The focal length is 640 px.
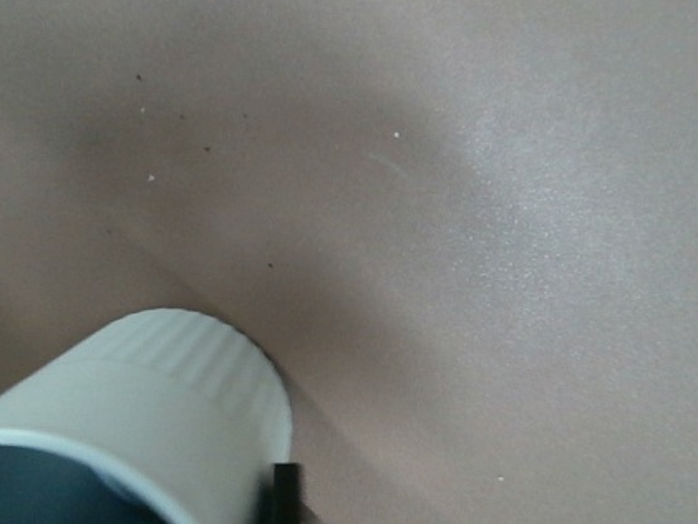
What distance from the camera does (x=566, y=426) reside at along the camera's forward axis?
200mm

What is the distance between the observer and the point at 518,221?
0.618 ft

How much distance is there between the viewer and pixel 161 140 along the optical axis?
0.614 feet

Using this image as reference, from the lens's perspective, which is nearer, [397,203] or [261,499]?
[261,499]

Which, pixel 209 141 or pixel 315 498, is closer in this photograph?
pixel 209 141

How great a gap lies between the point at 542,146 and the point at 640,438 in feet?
0.302

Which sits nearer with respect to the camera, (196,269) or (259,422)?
(259,422)

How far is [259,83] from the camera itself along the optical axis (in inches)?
7.21

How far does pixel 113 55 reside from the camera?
183mm

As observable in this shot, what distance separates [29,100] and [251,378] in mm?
108

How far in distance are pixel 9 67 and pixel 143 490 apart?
0.142 metres

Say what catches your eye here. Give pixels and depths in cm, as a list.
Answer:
- cup [121, 428]: 11.5 cm

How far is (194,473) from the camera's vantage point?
0.118m

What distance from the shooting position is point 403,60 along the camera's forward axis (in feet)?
0.593

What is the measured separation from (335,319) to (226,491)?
8.0cm

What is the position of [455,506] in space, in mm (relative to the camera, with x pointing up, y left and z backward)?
(-77, -33, -206)

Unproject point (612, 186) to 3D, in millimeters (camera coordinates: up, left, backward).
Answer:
(21, -73, -186)

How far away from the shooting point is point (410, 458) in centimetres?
20.4
